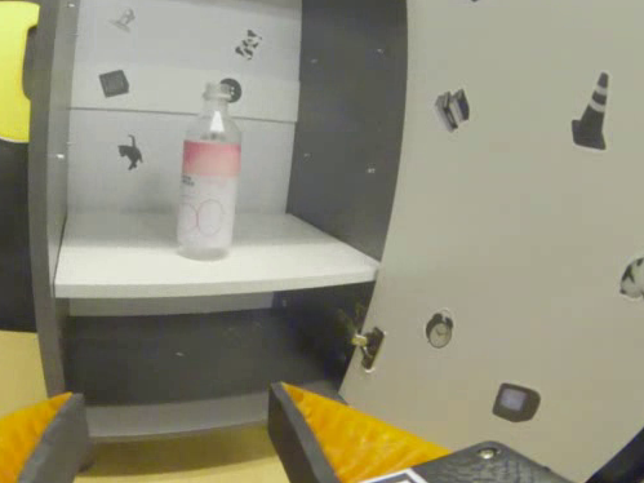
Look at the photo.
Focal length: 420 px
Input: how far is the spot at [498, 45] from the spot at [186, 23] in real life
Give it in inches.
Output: 7.7 inches
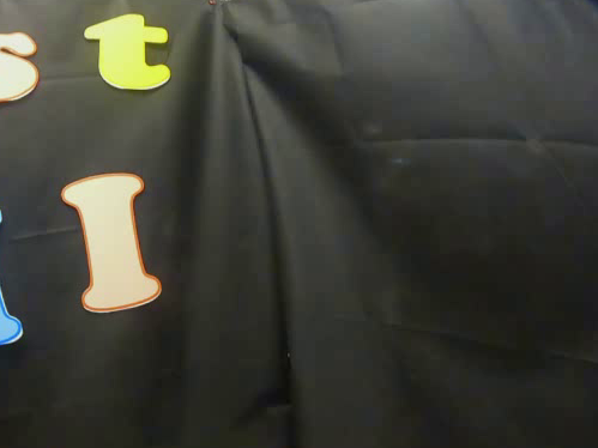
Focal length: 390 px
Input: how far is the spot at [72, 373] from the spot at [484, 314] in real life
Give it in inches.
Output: 29.7 inches
